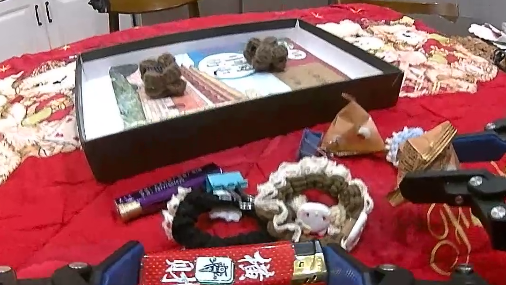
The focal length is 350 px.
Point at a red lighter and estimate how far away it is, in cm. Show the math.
Position in the image: (204, 274)
Edges: (139, 279), (325, 264)
Span in pixels = √((325 - 139)² + (279 - 264)²) = 187 px
Actual span ≈ 7.8 cm
Distance = focal length × actual span / span in pixels = 350 × 7.8 / 187 = 14.6 cm
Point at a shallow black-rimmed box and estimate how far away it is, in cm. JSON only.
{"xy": [118, 153], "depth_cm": 25.7}
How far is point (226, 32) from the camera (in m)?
0.462
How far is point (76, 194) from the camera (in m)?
0.258
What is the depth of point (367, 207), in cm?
21.0
